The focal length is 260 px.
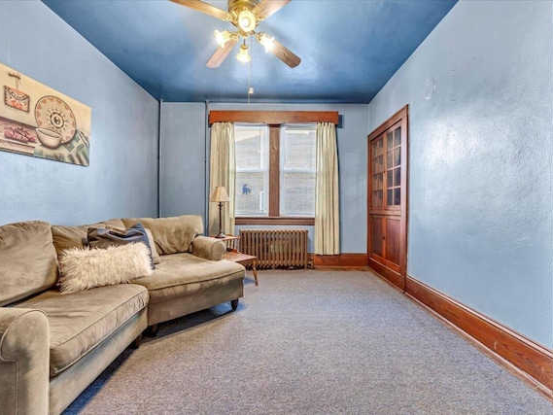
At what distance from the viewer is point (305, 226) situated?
14.4ft

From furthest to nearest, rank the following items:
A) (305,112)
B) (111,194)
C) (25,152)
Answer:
(305,112) → (111,194) → (25,152)

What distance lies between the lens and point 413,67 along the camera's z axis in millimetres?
2921

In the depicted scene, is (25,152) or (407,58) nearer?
(25,152)

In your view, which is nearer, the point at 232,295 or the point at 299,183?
the point at 232,295

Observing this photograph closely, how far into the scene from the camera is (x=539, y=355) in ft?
4.81

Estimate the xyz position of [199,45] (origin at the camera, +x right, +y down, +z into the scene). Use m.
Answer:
(-0.80, -1.70, 2.80)

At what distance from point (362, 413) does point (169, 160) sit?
4.21 m

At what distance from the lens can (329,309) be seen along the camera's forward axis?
263 centimetres

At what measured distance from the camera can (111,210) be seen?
10.5 ft

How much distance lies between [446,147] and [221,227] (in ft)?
10.4

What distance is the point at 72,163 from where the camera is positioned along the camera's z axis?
2.58m

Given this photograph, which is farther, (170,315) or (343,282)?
(343,282)

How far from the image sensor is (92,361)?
56.9 inches

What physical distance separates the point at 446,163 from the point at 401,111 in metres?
1.13

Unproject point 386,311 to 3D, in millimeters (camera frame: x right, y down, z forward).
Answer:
(1085, 1024, 2573)

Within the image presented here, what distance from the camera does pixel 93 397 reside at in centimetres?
147

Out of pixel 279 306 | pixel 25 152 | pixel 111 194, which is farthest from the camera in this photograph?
pixel 111 194

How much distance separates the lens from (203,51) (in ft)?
9.54

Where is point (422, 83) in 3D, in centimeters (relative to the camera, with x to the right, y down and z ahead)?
(154, -131, 275)

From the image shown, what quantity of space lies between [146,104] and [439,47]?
12.4 feet

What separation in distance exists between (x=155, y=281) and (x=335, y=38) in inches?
111

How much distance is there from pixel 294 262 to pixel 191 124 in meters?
2.82
